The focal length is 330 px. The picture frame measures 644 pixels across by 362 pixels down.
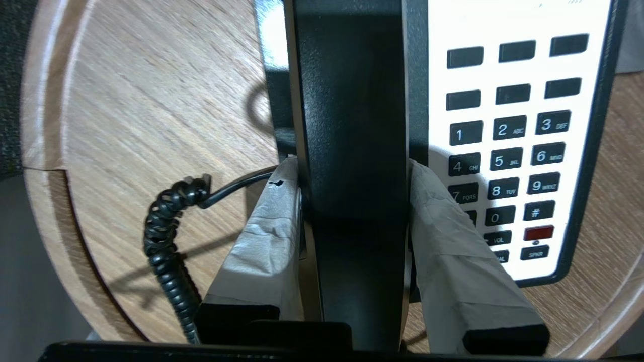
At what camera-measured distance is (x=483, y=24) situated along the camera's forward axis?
0.135 m

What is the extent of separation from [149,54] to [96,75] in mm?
32

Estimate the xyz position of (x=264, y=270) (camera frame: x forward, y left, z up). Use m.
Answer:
(0.090, 0.016, -0.023)

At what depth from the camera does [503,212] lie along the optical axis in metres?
0.166

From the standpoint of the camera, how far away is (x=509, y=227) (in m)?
0.170

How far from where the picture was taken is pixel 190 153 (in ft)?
0.640

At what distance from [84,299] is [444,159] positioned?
9.07 inches

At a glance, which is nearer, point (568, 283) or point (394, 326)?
point (394, 326)

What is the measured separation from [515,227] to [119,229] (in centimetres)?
22.9

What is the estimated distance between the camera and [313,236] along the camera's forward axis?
0.126 m

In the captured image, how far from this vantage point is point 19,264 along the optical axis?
0.377 metres

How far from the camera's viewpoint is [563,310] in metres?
0.238

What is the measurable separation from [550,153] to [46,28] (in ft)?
0.849

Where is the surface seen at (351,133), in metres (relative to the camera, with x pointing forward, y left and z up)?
(0.120, -0.010, 0.019)

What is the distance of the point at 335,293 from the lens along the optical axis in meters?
0.134

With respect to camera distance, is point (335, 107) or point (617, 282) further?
point (617, 282)

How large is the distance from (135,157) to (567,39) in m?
0.226

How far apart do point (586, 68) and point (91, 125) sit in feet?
0.826

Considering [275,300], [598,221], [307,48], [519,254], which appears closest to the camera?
[275,300]

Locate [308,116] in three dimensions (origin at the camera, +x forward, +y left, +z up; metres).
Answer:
(0.117, 0.005, 0.025)

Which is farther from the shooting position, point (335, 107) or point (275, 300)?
point (335, 107)

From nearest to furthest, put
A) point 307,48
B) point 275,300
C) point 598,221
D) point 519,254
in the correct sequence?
point 275,300 → point 307,48 → point 519,254 → point 598,221

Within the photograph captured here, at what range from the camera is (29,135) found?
17.9 cm
